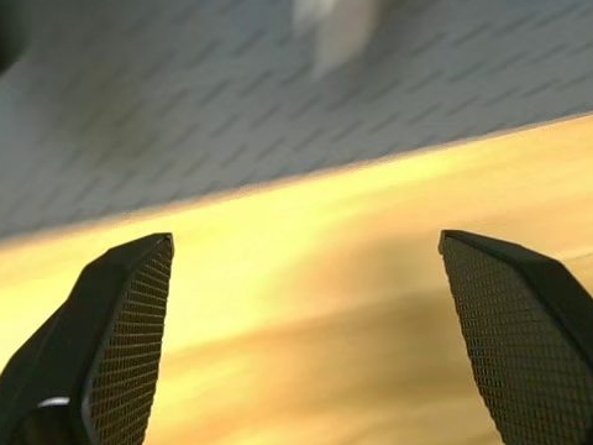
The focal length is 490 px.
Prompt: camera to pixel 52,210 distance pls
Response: 0.32 m

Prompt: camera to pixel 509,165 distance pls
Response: 0.28 m

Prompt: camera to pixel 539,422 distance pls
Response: 0.07 m

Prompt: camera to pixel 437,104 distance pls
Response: 0.28 m

